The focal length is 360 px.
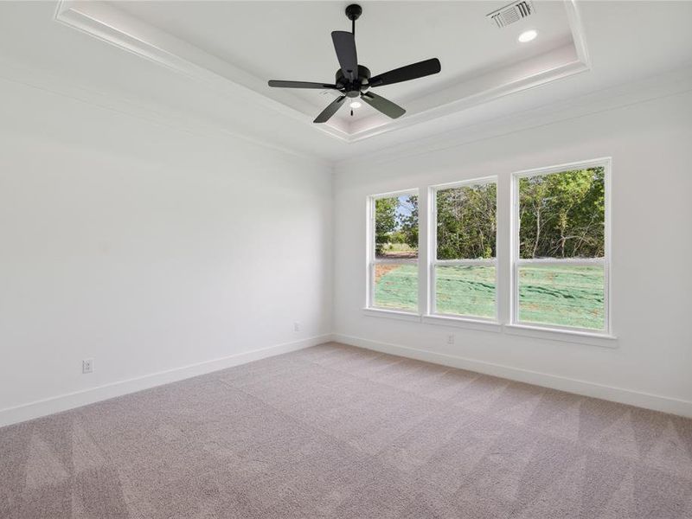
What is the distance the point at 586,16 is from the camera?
8.07 ft

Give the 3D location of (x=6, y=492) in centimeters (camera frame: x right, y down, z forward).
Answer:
(-188, 129, 193)

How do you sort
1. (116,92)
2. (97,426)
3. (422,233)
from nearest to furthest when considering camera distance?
(97,426)
(116,92)
(422,233)

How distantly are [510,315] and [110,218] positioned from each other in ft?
13.6

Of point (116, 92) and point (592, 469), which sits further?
point (116, 92)

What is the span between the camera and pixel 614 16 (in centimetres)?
247

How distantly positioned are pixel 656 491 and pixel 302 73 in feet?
12.9

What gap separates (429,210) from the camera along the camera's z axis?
4.67 metres

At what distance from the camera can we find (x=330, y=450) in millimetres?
2455

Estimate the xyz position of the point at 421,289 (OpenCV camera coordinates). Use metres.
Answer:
(0.97, 0.39, 4.70)

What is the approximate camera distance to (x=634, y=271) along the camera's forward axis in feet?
10.8

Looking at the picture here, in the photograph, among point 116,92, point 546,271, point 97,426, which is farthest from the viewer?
point 546,271

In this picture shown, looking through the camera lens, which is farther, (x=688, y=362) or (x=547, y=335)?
(x=547, y=335)

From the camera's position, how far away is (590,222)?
3.60 m

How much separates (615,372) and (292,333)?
3588 mm

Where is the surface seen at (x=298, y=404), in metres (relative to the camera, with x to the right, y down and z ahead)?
(-0.43, 1.29, 3.21)

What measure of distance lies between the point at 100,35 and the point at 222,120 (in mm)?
1536

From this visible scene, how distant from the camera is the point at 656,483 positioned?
2.16 meters

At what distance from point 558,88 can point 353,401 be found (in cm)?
336

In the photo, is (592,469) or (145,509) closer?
(145,509)

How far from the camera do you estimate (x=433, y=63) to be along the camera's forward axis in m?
2.36

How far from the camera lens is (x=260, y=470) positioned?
221 cm

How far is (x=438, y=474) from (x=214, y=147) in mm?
3794
